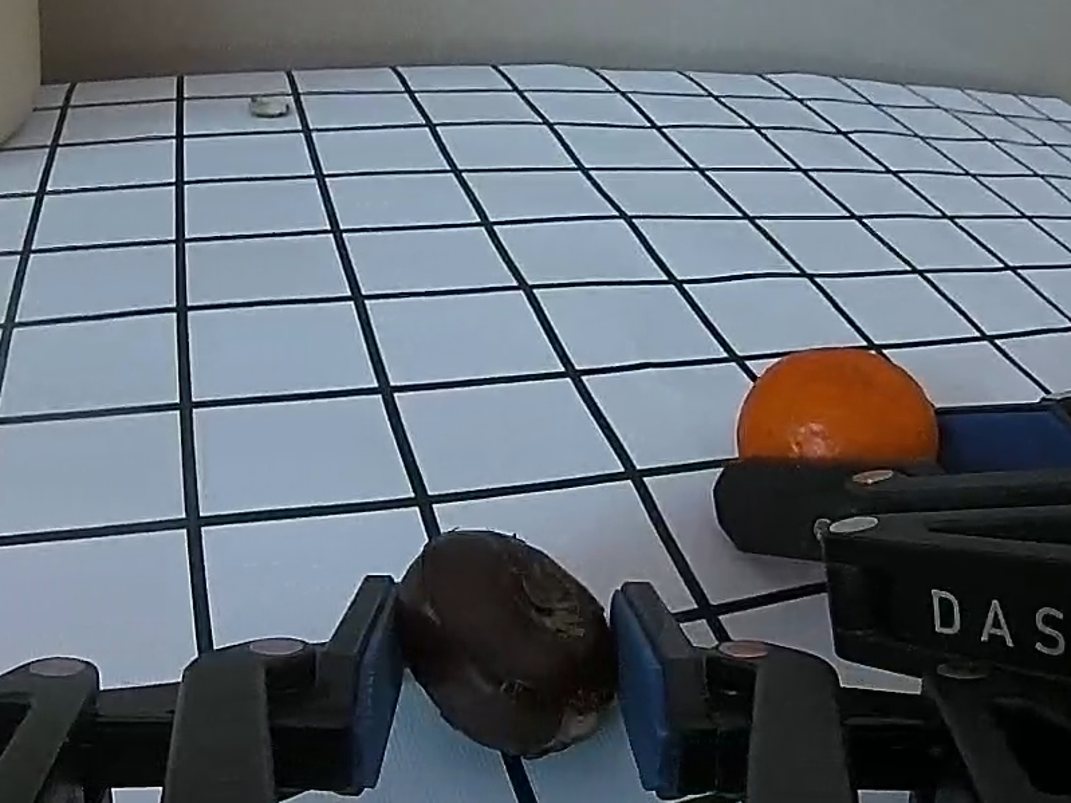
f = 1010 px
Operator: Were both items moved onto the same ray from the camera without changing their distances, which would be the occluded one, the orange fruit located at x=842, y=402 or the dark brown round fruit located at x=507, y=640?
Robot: the orange fruit
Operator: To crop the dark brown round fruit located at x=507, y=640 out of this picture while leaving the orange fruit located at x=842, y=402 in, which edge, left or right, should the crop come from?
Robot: left
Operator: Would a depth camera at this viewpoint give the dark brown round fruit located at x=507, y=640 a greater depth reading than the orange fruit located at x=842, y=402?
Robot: no
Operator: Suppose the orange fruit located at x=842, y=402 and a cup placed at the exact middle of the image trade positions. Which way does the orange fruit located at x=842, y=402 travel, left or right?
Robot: left
